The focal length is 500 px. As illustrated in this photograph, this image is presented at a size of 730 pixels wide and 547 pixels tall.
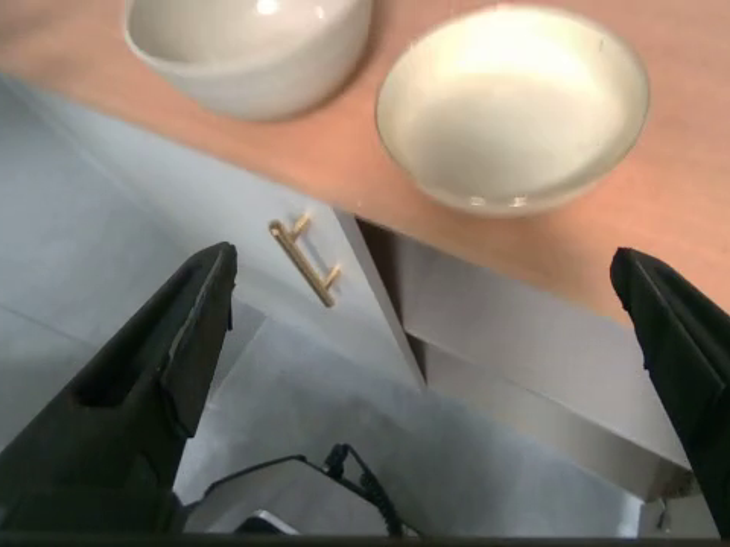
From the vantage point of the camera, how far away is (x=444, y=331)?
0.647 m

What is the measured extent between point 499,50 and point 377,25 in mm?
113

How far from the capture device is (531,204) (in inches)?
9.46

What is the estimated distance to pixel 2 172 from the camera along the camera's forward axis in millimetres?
580

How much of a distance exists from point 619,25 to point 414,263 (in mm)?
410

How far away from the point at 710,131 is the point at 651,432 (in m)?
0.386

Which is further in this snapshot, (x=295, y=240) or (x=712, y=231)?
(x=295, y=240)

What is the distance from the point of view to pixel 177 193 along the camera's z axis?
525mm

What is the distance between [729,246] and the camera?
0.771 feet

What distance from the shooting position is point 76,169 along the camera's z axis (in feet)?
2.104

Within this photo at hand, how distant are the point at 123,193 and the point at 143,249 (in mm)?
108

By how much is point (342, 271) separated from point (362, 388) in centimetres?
61.4

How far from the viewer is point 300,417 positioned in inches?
40.59

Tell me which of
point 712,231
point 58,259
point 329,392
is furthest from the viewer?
point 329,392

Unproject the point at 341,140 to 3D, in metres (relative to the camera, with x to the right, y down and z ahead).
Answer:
(-0.014, -0.083, 0.313)

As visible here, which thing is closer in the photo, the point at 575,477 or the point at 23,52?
the point at 23,52

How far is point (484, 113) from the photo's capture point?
302 millimetres

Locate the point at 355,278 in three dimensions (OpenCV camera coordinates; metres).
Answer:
(-0.008, 0.005, 0.466)

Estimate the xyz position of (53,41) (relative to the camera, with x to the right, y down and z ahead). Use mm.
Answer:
(-258, -193, 429)

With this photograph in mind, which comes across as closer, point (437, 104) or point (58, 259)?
point (437, 104)

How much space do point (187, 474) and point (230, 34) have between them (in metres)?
0.941

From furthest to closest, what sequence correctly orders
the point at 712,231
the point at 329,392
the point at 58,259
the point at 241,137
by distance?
the point at 329,392, the point at 58,259, the point at 241,137, the point at 712,231

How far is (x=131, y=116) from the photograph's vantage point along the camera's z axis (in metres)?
0.360
